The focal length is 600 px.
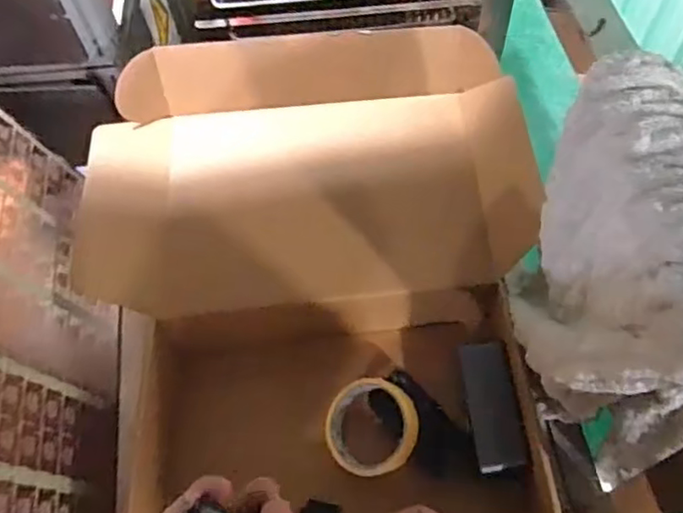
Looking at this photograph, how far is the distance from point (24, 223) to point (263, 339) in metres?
0.259

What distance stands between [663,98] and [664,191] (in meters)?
0.073

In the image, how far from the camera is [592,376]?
377 mm

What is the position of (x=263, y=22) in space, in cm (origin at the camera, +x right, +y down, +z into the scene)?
(-10.9, -34.6, 88.8)

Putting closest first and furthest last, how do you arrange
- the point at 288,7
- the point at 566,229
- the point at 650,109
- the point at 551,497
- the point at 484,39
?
1. the point at 650,109
2. the point at 566,229
3. the point at 551,497
4. the point at 484,39
5. the point at 288,7

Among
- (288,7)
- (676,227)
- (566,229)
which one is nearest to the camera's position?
(676,227)

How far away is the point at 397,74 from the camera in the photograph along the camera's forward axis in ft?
2.364

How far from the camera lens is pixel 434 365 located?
655 millimetres

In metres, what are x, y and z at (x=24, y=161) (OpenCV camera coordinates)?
(-0.314, -0.099, 0.655)

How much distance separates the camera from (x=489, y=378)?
0.599 metres

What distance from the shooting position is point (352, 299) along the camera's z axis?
2.090 feet

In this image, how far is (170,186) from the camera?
69.6 cm

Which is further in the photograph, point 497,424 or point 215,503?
point 497,424

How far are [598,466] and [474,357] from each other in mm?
178

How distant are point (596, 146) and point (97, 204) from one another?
0.510 m

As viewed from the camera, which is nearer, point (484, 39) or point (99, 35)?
point (484, 39)

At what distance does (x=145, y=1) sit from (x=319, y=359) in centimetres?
65.3

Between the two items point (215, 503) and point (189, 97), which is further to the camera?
point (189, 97)

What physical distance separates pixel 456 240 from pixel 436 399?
17.1 cm

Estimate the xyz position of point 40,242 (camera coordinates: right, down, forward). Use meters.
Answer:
(-0.291, -0.016, 0.642)

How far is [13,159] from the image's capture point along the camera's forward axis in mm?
639

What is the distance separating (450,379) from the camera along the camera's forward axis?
2.101 feet

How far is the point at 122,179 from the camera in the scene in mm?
683
